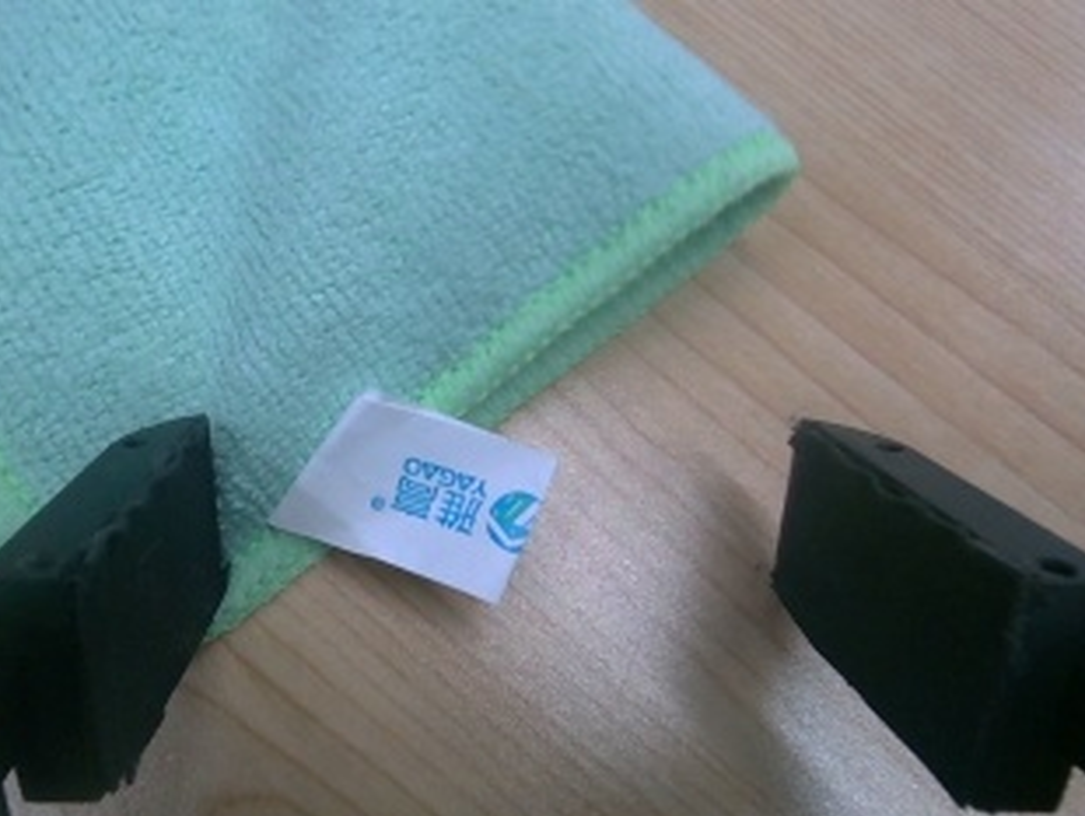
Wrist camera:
Jaw opening for the small white tag @ (x=414, y=492)?
Answer: around 2.7 centimetres
